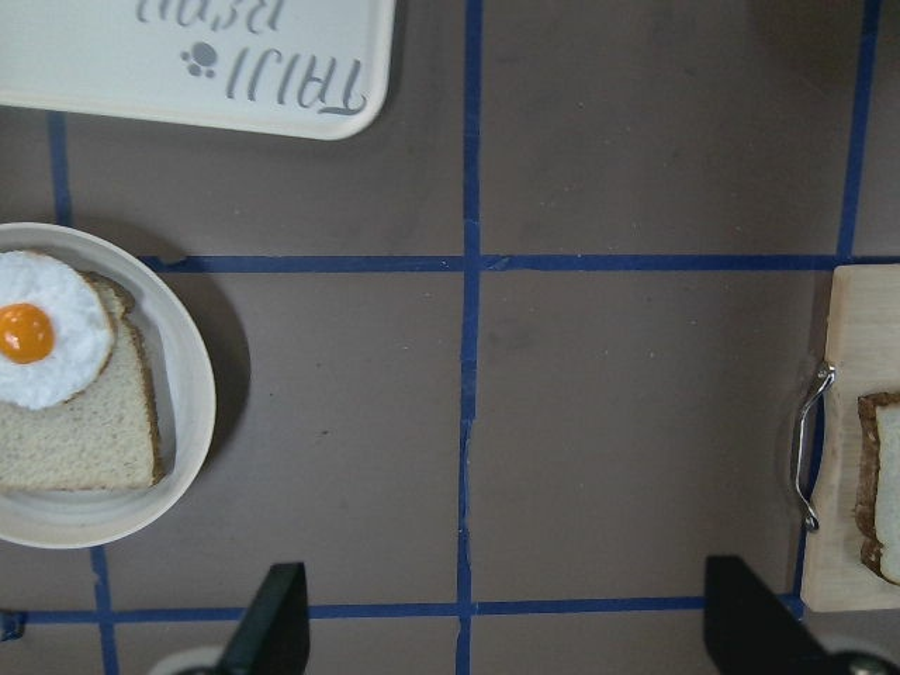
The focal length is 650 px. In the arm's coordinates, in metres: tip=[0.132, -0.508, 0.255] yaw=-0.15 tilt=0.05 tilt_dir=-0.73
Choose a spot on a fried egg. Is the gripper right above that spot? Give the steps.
Fried egg: pixel (58, 338)
Spot straight below the gripper: (455, 372)
Gap right in the image ≈ -0.230 m
Gap up in the image ≈ 0.031 m
Image right, in the arm's axes = (cos(yaw), sin(yaw)) = (cos(-0.15), sin(-0.15)) = (0.989, -0.149)
Image up, in the arm's axes = (-sin(yaw), cos(yaw)) = (0.149, 0.989)
Move = gap right · image right + gap up · image up = -0.230 · (0.989, -0.149) + 0.031 · (0.149, 0.989) = (-0.223, 0.065) m
Target = tip + move = (0.132, -0.508) + (-0.223, 0.065) = (-0.091, -0.443) m
Length of the move = √((-0.223)² + 0.065²) = 0.232 m
Lined up (within 0.02 m)? 0.232 ≥ 0.02, so no
